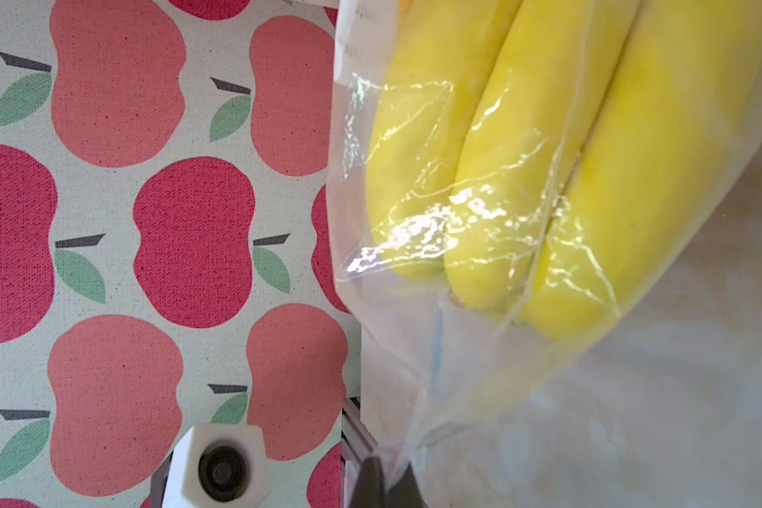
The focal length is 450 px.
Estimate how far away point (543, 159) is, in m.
0.107
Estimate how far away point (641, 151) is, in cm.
10.8
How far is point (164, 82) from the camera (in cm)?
52.9
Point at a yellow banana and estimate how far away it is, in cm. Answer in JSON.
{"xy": [545, 90], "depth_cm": 10.7}
